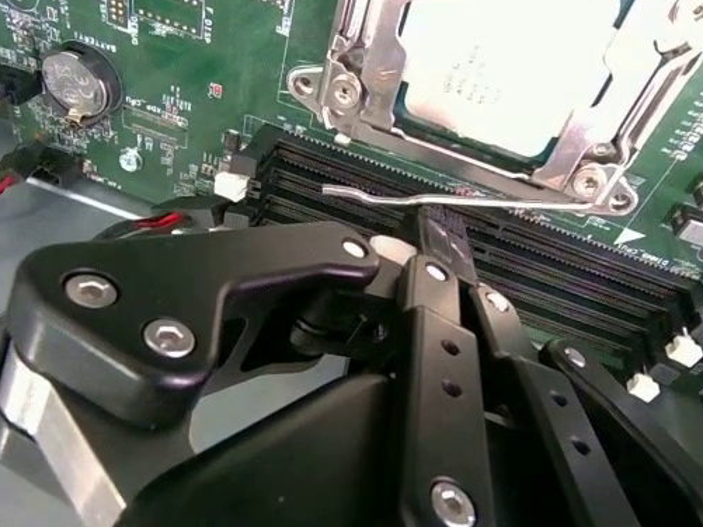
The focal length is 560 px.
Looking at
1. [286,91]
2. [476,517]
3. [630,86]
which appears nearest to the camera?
[476,517]

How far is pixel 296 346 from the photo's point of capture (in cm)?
11.2

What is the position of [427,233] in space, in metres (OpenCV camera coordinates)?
(0.019, -0.008, 0.141)

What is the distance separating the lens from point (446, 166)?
6.20 inches

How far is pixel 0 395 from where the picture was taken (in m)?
0.08

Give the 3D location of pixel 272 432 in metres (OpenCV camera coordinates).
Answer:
(-0.010, 0.022, 0.072)

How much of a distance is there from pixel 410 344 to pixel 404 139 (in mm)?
79

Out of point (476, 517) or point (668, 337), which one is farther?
point (668, 337)

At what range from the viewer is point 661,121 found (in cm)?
13.5

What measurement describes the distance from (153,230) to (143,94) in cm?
4.2

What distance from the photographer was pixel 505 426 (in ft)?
0.30

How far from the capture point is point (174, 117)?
0.17m

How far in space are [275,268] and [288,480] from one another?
40mm

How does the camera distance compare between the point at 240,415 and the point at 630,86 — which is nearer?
the point at 630,86

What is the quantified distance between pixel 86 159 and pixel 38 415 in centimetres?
14.1

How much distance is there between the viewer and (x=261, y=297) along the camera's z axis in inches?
3.74

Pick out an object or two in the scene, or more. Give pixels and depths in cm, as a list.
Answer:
- cpu locking lever (496, 198): 16.0 cm

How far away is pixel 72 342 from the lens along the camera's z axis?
0.07m
